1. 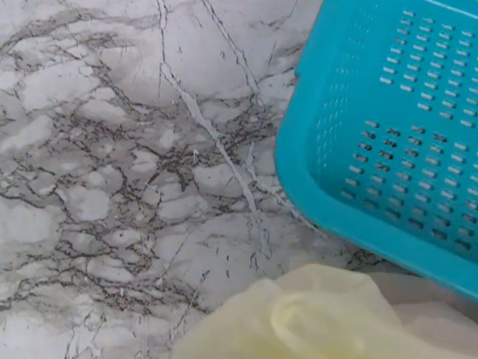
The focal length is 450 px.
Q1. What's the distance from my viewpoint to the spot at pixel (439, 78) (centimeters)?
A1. 33.1

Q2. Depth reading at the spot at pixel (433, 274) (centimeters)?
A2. 19.3

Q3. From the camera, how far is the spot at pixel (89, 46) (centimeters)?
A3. 32.7

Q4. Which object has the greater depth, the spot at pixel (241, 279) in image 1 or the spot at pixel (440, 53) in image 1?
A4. spot at pixel (440, 53) in image 1

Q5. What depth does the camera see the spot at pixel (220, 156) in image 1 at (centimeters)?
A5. 31.1

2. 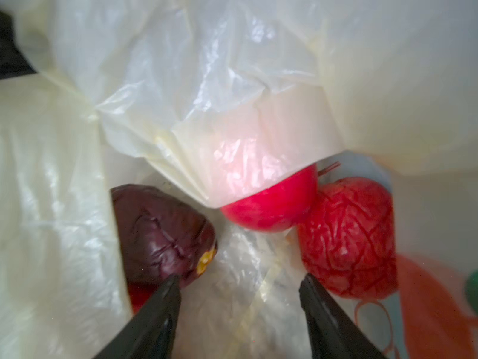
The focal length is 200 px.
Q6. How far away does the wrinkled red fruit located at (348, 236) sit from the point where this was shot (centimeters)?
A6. 10.5

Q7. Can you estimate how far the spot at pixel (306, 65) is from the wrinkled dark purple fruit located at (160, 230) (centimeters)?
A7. 10.3

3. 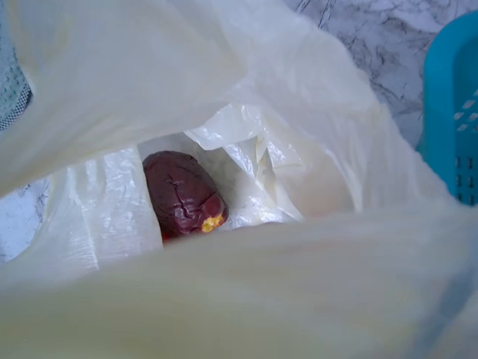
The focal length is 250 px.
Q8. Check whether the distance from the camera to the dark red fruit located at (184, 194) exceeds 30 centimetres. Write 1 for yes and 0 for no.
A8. 0

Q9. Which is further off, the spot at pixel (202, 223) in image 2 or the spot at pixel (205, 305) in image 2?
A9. spot at pixel (205, 305) in image 2

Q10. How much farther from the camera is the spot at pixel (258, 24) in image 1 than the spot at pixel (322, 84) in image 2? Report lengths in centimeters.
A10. 27.6

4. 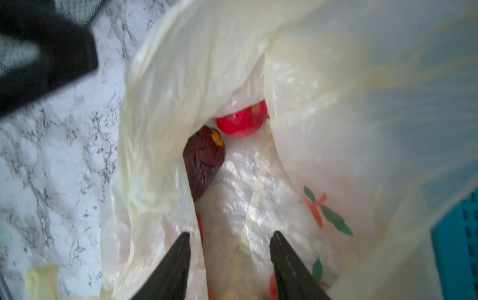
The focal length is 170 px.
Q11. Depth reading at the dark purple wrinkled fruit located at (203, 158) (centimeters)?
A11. 16.0

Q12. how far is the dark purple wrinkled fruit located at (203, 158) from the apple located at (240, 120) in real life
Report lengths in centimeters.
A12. 4.8

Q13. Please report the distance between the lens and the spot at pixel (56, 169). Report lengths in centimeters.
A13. 22.8

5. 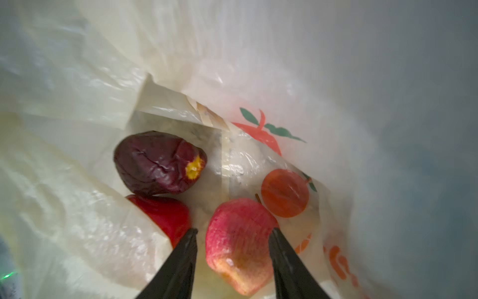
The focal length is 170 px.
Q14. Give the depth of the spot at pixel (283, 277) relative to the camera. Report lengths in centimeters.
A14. 7.3

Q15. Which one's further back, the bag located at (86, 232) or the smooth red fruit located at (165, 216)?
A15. smooth red fruit

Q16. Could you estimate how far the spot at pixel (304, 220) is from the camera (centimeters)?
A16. 15.7

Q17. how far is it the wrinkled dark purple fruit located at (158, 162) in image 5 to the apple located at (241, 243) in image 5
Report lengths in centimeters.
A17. 8.4

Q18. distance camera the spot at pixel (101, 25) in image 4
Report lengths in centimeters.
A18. 25.0

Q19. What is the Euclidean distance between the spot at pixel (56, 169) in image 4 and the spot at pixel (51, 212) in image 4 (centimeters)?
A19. 5.2

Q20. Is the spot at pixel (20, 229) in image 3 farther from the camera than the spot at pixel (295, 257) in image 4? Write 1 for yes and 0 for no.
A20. 1

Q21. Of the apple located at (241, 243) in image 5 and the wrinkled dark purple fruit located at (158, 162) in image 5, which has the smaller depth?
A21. apple

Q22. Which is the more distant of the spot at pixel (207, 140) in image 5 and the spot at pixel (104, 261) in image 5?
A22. spot at pixel (207, 140) in image 5

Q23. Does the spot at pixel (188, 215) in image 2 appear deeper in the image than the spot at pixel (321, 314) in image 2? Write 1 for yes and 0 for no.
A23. 1

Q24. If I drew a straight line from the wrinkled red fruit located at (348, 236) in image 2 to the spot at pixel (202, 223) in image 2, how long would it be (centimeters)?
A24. 8.4

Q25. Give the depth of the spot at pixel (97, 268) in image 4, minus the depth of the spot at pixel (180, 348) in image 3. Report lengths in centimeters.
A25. 4.1

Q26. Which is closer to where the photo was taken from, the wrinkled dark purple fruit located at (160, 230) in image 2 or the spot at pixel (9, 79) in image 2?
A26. spot at pixel (9, 79) in image 2

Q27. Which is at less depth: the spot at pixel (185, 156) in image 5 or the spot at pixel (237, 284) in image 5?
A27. spot at pixel (237, 284) in image 5

